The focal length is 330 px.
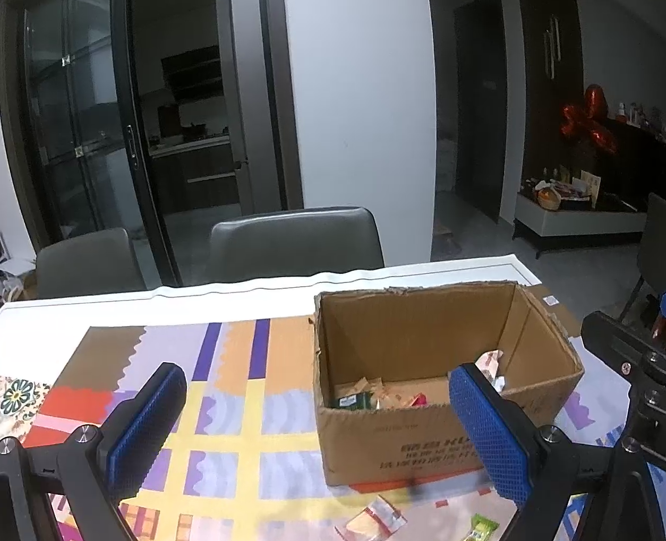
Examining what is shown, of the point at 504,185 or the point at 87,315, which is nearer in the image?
the point at 87,315

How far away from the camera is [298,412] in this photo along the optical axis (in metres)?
0.380

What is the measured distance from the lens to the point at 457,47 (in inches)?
105.36

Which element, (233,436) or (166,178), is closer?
(233,436)

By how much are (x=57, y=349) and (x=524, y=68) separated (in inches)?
114.16

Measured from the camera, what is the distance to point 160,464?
0.301m

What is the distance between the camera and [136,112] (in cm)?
116.4

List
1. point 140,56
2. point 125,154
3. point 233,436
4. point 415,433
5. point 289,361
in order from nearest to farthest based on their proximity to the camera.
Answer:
point 415,433, point 233,436, point 289,361, point 125,154, point 140,56

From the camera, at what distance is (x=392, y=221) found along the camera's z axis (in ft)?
4.807

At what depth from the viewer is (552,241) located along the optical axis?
2.115 m

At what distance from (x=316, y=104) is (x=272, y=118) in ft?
0.678

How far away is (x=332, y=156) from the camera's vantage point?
1291mm

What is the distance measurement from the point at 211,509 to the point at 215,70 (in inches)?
138.40

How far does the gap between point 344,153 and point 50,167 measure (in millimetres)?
1556

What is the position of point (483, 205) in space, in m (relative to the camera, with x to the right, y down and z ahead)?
(1.482, -0.636, 2.941)

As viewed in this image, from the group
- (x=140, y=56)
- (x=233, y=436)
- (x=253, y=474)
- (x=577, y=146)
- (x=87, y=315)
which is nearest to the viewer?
(x=253, y=474)

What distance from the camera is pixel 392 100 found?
46.91 inches

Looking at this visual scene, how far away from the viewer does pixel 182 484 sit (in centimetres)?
28.1

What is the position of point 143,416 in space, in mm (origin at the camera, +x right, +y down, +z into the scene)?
(-52, 41, 73)

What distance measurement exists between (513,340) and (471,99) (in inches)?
127.20

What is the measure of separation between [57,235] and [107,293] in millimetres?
1240

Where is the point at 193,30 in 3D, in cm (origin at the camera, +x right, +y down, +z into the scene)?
(-136.9, -242.8, 240.5)

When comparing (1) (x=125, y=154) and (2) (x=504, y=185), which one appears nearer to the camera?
(1) (x=125, y=154)
